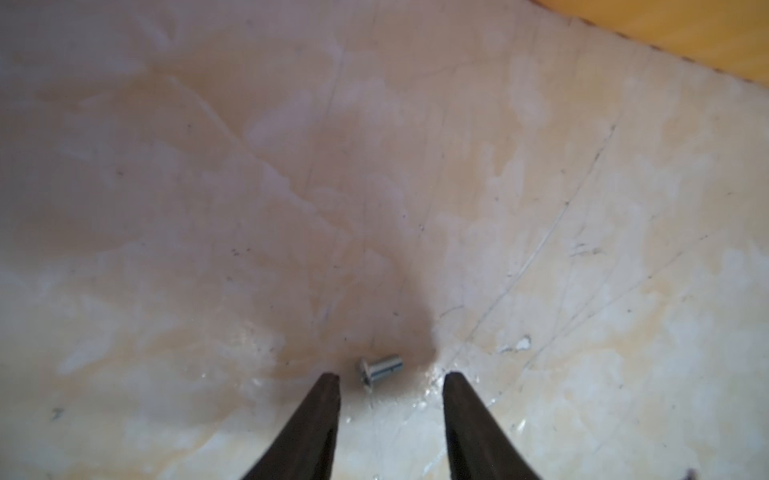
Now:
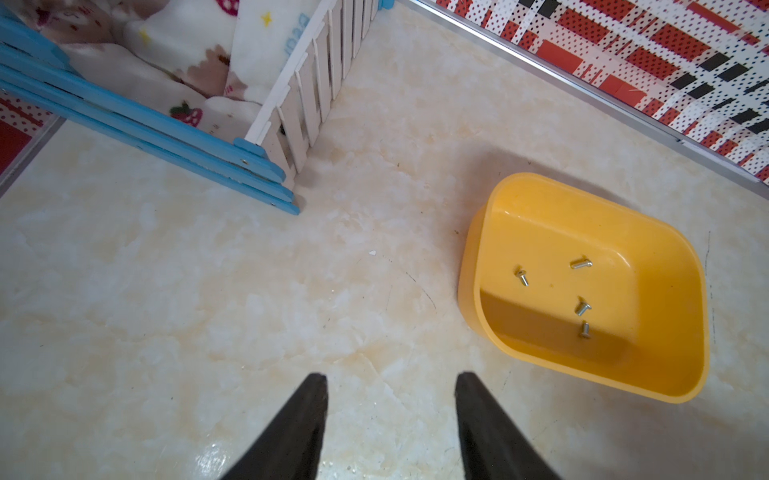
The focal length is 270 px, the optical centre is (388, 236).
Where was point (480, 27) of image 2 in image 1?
out of view
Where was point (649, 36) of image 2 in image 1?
out of view
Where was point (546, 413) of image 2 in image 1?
[686, 222]
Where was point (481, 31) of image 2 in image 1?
out of view
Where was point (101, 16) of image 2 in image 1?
out of view
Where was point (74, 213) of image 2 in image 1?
out of view
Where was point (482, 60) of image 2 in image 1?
out of view
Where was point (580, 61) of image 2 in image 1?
out of view
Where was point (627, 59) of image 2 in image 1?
out of view
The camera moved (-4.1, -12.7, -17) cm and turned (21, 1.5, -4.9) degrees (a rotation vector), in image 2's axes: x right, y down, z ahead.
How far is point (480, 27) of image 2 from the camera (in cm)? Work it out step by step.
In image 1: out of view, so can't triangulate
Depth by eye ≈ 41.2 cm
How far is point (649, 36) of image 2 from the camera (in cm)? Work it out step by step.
In image 1: out of view, so can't triangulate
Depth by eye ≈ 36.3 cm
